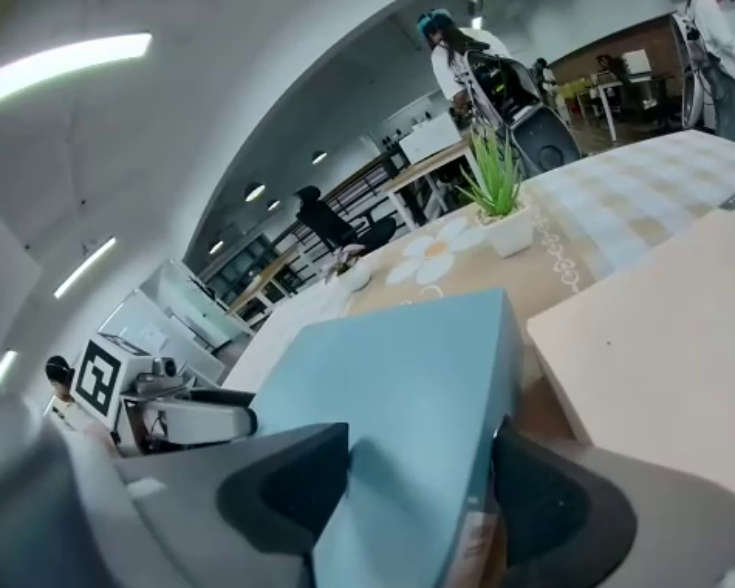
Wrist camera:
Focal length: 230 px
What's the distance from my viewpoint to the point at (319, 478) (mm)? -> about 73 millimetres
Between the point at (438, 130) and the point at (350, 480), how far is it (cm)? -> about 205.9 centimetres
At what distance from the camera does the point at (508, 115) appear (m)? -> about 0.956 metres
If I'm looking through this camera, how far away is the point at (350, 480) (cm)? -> about 9.6 centimetres
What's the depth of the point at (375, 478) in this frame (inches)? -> about 3.5 inches
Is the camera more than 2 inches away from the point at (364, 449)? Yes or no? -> yes
